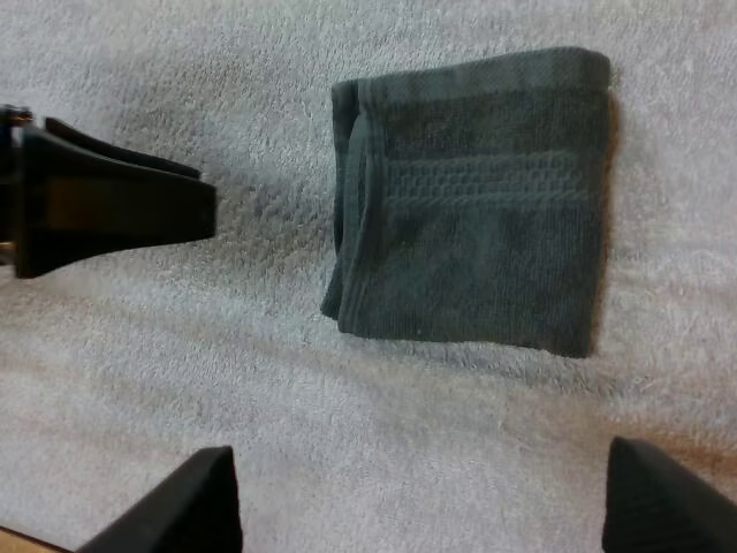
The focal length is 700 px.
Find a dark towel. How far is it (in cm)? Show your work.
Pixel: (472, 161)
Opposite edges: (460, 340), (473, 62)
Apparent span = √((473 − 460)² + (340 − 62)²) = 278 px
Actual span ≈ 14.4 cm
Depth = focal length × actual span / apparent span = 700 × 14.4 / 278 = 36.3 cm
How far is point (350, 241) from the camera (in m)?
0.379
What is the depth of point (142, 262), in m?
0.447
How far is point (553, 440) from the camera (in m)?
0.346
